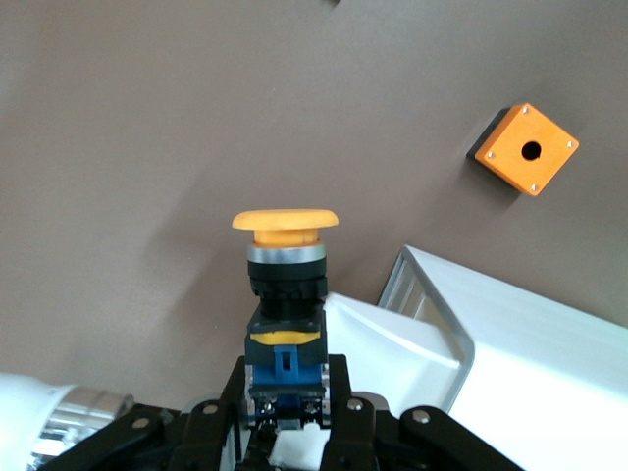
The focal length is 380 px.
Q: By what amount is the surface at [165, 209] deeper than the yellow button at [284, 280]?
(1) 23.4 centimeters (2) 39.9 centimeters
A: 2
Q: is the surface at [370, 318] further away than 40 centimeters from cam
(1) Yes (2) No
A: 2
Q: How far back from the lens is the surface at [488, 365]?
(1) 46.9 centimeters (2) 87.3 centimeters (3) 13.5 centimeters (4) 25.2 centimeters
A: 4
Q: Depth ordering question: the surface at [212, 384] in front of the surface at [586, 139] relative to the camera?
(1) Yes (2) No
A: 2
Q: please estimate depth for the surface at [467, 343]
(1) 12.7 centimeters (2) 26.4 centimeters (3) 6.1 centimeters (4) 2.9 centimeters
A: 2
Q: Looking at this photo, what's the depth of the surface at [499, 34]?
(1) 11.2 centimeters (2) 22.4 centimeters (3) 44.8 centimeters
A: 3
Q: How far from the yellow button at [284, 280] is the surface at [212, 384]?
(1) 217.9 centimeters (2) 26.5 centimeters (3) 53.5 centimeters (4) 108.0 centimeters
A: 3
